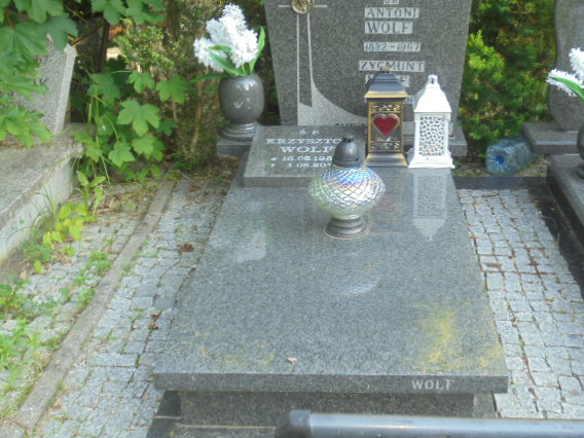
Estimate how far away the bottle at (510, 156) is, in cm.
382.4
